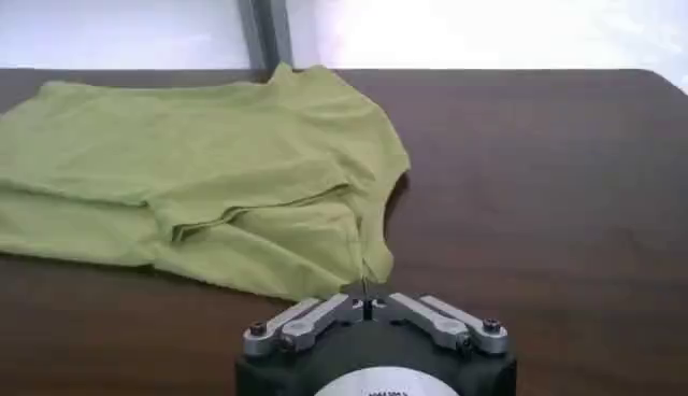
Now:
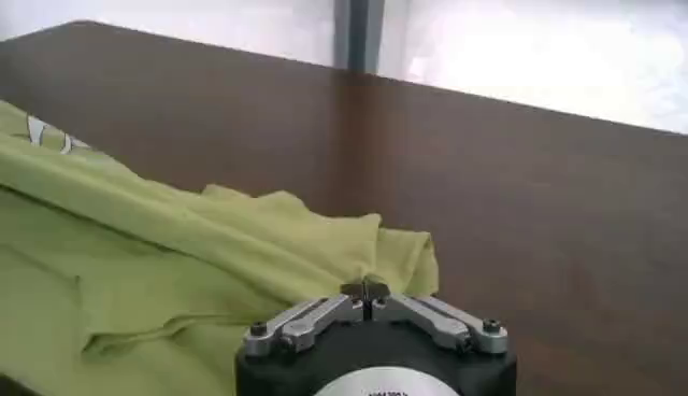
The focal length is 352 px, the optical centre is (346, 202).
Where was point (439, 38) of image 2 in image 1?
[343, 28]
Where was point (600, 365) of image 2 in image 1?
[493, 251]
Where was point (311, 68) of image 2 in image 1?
[227, 72]
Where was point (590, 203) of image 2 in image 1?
[481, 139]
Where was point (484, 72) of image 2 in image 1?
[389, 53]
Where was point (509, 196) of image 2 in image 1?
[415, 145]
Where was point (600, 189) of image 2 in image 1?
[488, 127]
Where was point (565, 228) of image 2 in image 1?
[462, 161]
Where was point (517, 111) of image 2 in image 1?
[417, 78]
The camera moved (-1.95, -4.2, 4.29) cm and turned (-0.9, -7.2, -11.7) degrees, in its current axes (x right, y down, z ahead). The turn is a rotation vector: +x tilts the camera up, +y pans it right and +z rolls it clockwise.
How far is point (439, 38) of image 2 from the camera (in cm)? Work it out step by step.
In image 1: (343, 28)
Lens distortion: small
With the camera's turn undone = (343, 28) rotated by (0.9, 7.2, 11.7) degrees = (424, 26)
Shift in x = 424 - 439 = -15 px
Pixels from centre = 424 - 346 = 78 px
Depth = (focal length × move right - pixels from centre × move ahead) / shift = (352 × (-1.95) - 78 × 4.29) / (-15) = (-686.4 - 334.62) / (-15) = -1021.02 / (-15) = 68.1 cm
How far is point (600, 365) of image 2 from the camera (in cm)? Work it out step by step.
In image 1: (493, 251)
Lens distortion: small
With the camera's turn undone = (493, 251) rotated by (0.9, 7.2, 11.7) degrees = (534, 283)
Shift in y = 283 - 365 = -82 px
Pixels from centre = 283 - 202 = 81 px
Depth = (focal length × move down - pixels from centre × move ahead) / shift = (352 × (-4.2) - 81 × 4.29) / (-82) = (-1478.4 - 347.49) / (-82) = -1825.89 / (-82) = 22.3 cm
